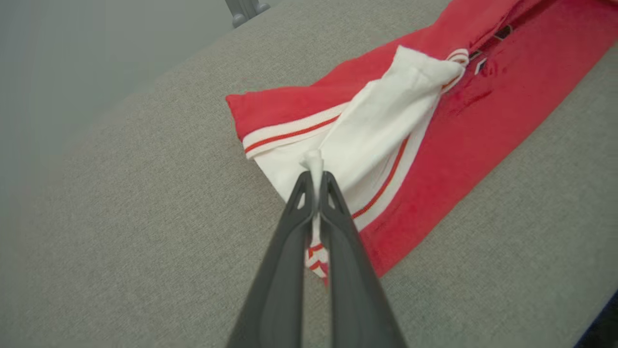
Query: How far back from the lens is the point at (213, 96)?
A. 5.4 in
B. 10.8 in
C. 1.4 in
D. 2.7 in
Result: B.
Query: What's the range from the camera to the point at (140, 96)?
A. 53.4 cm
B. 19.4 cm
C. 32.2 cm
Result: C.
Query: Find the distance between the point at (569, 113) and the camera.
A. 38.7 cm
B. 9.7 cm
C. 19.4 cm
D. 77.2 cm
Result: C.
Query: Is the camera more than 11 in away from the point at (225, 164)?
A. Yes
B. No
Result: B.
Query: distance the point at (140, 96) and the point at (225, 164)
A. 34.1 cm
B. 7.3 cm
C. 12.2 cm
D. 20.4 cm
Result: D.
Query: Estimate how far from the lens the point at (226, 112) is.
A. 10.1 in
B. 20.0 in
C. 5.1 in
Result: A.
